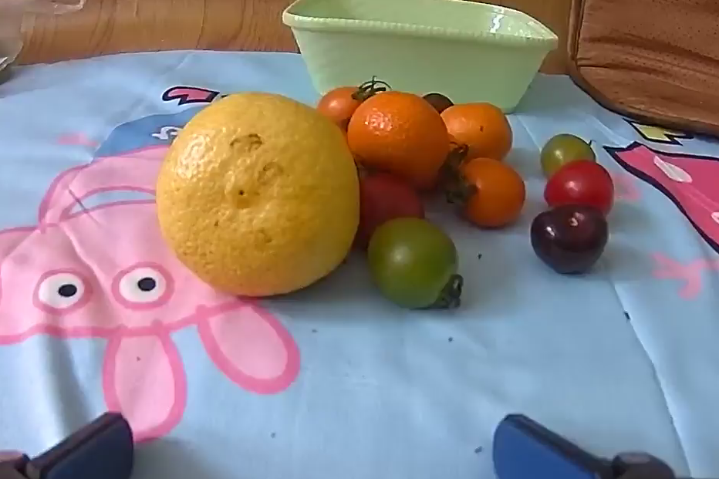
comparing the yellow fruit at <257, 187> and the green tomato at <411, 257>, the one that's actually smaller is the green tomato.
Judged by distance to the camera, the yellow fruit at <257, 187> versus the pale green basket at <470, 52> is closer.
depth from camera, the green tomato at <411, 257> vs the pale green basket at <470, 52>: closer
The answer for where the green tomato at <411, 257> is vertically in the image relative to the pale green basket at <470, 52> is down.
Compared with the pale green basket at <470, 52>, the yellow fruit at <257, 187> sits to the left in the photo.
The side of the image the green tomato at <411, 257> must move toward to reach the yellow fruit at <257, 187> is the left.
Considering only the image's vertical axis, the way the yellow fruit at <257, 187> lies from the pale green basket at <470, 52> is down.
